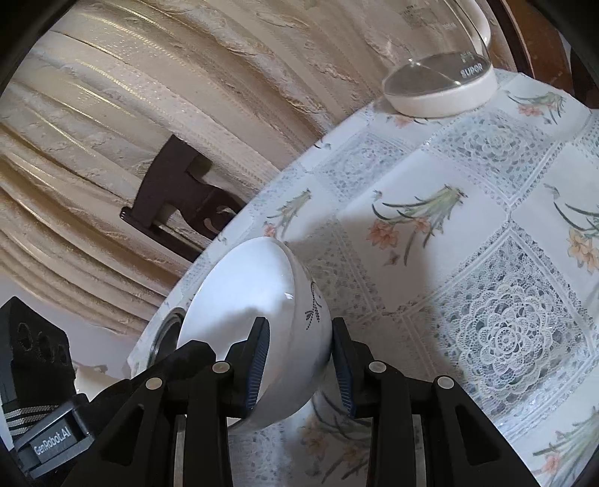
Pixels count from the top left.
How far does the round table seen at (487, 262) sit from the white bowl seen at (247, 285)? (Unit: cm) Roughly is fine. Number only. 16
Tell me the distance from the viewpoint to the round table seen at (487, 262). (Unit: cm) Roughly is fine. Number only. 10
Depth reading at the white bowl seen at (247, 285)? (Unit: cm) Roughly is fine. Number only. 16
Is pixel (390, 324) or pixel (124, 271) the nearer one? pixel (390, 324)
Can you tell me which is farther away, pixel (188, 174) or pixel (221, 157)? pixel (188, 174)
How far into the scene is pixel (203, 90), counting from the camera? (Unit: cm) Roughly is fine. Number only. 31
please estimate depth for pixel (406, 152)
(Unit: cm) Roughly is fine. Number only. 18
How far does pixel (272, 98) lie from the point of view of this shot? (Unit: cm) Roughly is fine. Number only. 40
